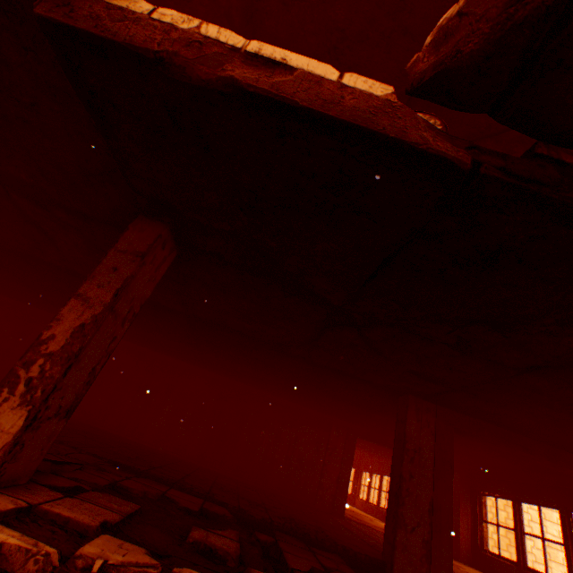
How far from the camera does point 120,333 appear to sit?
3186mm

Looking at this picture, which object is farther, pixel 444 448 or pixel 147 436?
pixel 147 436

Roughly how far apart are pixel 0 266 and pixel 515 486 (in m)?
15.1

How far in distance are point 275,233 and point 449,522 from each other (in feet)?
18.6

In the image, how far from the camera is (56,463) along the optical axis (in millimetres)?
3408

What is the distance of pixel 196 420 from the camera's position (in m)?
9.30

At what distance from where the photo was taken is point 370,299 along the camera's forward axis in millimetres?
3230

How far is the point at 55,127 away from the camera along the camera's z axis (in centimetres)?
276

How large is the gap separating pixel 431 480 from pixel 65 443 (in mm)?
6190

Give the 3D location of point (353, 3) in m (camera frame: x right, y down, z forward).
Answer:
(0.83, -3.54, 3.57)

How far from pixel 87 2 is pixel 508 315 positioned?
378 centimetres

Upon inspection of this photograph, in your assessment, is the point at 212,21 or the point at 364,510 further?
the point at 364,510

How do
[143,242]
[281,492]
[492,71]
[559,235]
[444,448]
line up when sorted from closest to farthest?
[492,71]
[559,235]
[143,242]
[444,448]
[281,492]

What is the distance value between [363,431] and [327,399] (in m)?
2.87

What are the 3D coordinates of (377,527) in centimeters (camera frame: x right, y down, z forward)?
(300, 795, 945)

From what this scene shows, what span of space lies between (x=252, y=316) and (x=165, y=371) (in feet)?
21.2

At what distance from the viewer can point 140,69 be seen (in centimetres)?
160

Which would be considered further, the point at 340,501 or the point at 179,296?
the point at 340,501

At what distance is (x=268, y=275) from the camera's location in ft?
12.4

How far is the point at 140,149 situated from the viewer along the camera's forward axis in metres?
2.19

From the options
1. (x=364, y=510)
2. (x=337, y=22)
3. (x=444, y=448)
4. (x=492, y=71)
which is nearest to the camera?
(x=492, y=71)

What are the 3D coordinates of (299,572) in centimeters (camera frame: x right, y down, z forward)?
(14, 298, 298)

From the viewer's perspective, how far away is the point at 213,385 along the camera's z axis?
9883 millimetres
